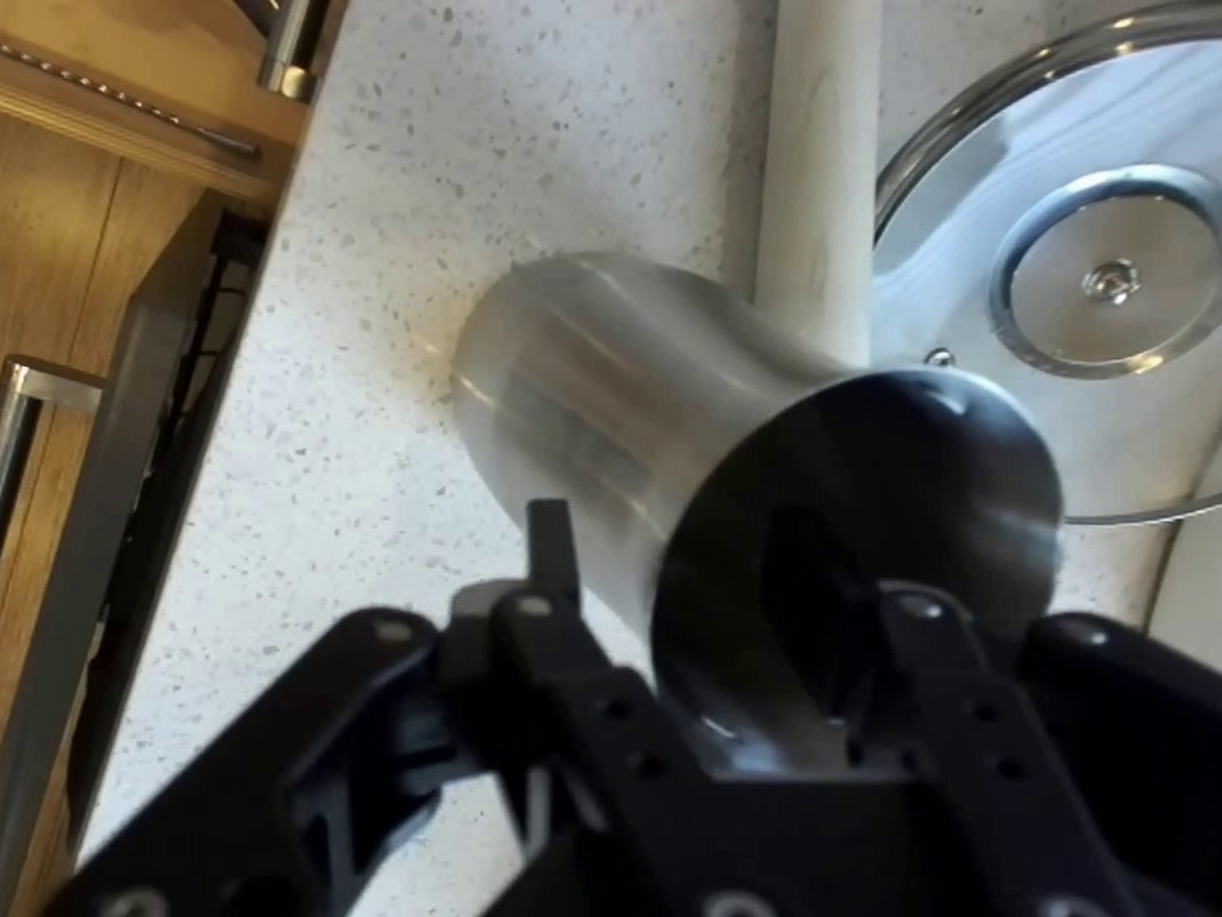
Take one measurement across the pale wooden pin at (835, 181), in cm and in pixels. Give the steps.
Real size ~ 3.2 cm
Opposite edges: (763, 178), (875, 183)
Size in the image = sqrt((875 - 763)**2 + (183 - 178)**2) = 112 px
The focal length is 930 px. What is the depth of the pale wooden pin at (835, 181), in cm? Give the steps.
Depth = focal length * real size / size in the image = 930 * 3.2 / 112 = 26.6 cm
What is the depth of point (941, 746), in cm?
9.1
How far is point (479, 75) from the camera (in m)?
0.27
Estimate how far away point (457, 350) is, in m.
0.29
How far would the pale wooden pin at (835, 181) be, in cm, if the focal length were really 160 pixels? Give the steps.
Depth = focal length * real size / size in the image = 160 * 3.2 / 112 = 4.6 cm
